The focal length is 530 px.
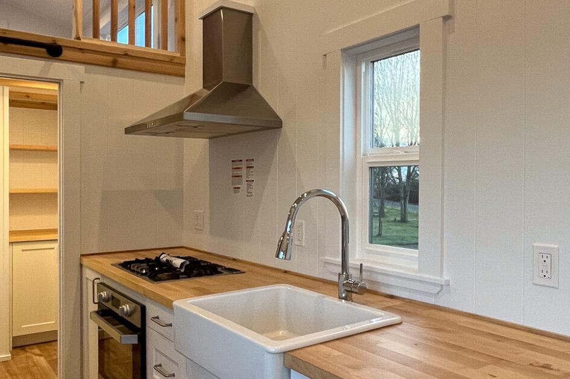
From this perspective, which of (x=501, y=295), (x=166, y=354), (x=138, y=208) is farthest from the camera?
(x=138, y=208)

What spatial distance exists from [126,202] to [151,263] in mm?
749

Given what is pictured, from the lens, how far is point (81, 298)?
290 centimetres

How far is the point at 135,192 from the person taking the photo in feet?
10.4

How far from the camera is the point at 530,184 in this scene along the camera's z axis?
1488 mm

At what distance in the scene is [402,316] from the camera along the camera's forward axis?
63.7 inches

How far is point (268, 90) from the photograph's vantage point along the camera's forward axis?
261 centimetres

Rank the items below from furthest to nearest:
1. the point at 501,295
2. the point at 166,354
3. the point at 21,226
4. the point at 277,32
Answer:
the point at 21,226 > the point at 277,32 > the point at 166,354 > the point at 501,295

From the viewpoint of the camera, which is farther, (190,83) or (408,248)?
(190,83)

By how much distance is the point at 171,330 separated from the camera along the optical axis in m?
1.83

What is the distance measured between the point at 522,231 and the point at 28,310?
3.74 m

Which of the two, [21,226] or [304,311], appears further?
[21,226]

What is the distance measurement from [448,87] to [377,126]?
451 millimetres

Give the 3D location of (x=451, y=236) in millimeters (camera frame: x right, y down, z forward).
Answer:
(536, 153, 1695)

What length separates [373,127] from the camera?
84.5 inches

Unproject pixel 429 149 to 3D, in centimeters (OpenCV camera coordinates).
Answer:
(47, -13, 175)

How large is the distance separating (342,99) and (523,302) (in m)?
1.04

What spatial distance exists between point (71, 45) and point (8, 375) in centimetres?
221

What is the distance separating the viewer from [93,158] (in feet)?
9.92

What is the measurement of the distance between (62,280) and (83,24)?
4036 millimetres

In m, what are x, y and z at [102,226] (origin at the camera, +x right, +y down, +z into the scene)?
(-1.06, 0.22, 3.03)

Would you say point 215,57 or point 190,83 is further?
point 190,83

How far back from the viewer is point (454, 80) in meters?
1.69
